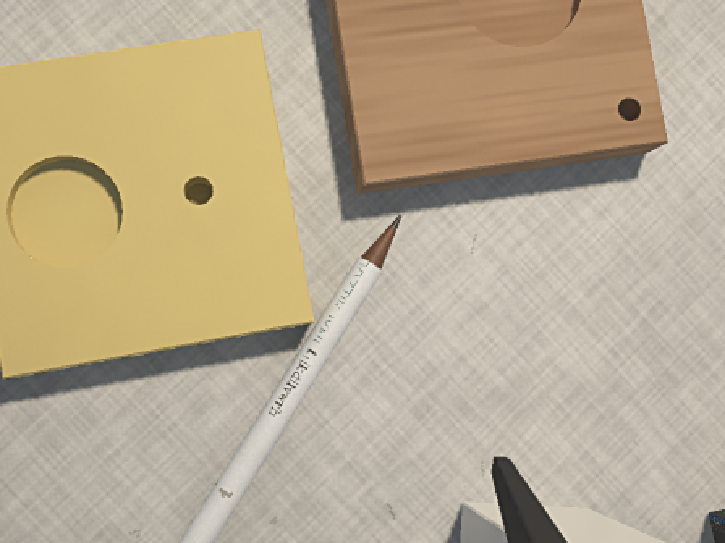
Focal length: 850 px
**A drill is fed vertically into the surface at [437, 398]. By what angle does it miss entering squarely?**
Around 0°.

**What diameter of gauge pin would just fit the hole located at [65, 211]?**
Around 1 inch.

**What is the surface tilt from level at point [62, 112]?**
Around 0°.

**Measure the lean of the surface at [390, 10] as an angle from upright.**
Around 90°.

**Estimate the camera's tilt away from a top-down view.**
Around 10°.

